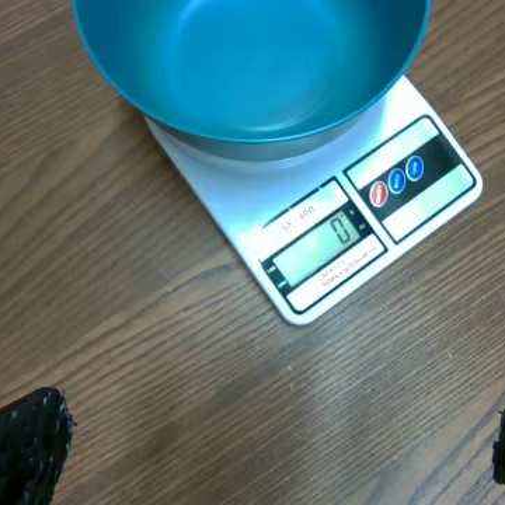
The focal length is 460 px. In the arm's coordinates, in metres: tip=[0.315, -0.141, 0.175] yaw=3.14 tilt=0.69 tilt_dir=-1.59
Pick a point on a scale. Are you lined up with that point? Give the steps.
Scale: pixel (323, 212)
Where the gripper would land if it went straight down: (284, 380)
Gap right in the image ≈ 0.022 m
Gap up in the image ≈ 0.097 m
Image right, in the arm's axes = (cos(yaw), sin(yaw)) = (cos(3.14), sin(3.14)) = (-1.000, 0.002)
Image up, in the arm's axes = (-sin(yaw), cos(yaw)) = (-0.002, -1.000)
Move = gap right * image right + gap up * image up = 0.022 * (-1.000, 0.002) + 0.097 * (-0.002, -1.000) = (-0.022, -0.097) m
Target = tip + move = (0.315, -0.141) + (-0.022, -0.097) = (0.293, -0.238) m
Distance to move = sqrt((-0.022)^2 + (-0.097)^2) = 0.099 m
Lined up (within 0.02 m)? 0.099 >= 0.02, so no
